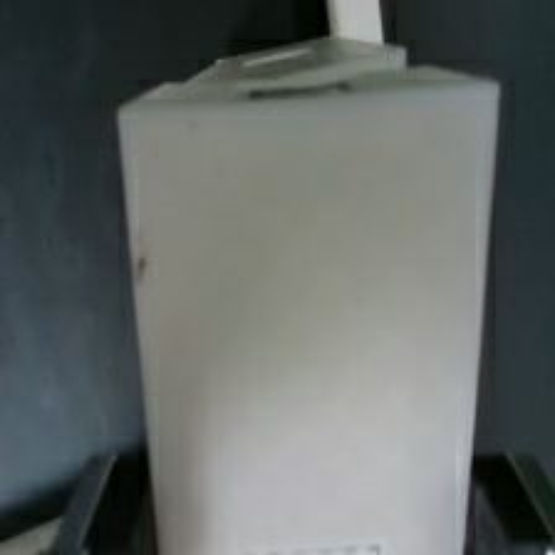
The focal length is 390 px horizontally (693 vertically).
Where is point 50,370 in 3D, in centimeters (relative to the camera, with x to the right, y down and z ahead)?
(-14.6, 3.5, 24.9)

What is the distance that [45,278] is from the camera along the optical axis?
0.240 meters

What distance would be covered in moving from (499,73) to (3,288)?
30.2 cm

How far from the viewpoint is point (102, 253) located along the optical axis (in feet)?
0.778

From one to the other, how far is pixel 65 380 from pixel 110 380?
28 millimetres

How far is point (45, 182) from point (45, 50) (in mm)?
42

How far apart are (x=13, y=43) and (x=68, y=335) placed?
0.326ft

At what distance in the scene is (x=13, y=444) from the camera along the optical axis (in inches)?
10.13

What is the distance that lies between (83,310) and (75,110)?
6.8 cm

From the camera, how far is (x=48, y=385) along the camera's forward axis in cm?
25.1

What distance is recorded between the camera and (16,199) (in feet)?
0.760

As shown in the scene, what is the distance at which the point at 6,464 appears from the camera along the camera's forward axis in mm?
260

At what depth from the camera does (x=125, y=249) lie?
0.237 meters

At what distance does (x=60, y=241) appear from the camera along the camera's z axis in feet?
0.774

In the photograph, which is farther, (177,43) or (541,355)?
(541,355)

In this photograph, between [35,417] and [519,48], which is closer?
[519,48]

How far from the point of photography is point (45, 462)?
25.9cm

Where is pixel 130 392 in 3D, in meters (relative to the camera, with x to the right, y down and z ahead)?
(-0.097, 0.043, 0.252)

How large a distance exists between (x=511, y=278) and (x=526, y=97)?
0.200 ft

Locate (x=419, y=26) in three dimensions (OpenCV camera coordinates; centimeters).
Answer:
(7.7, -7.7, 21.8)
